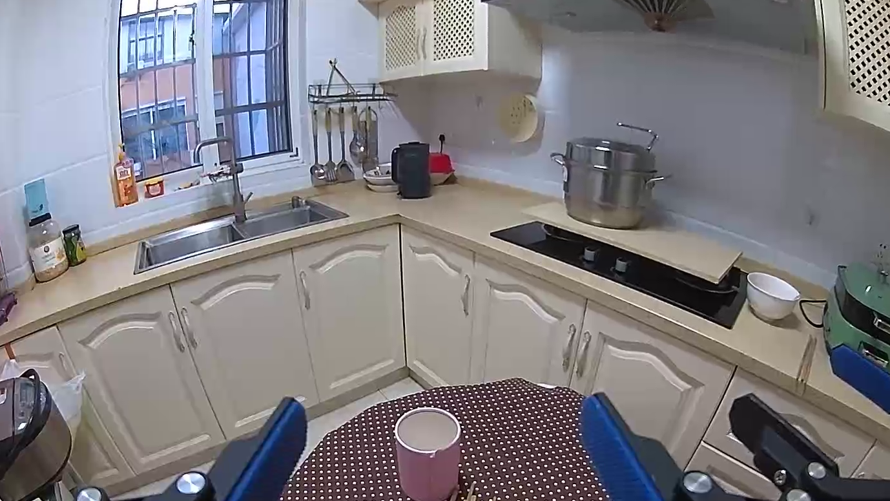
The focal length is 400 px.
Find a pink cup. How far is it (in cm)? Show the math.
Position in the image: (425, 432)
Edges: (396, 455), (460, 455)
Size in the image = 460 - 396 = 64 px
Physical size ≈ 7.7 cm
Depth = focal length * physical size / size in the image = 400 * 7.7 / 64 = 48.1 cm
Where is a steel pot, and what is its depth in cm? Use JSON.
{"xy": [608, 178], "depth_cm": 98.6}
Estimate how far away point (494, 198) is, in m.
1.671
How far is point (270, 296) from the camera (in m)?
1.241
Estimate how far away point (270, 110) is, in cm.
161.4
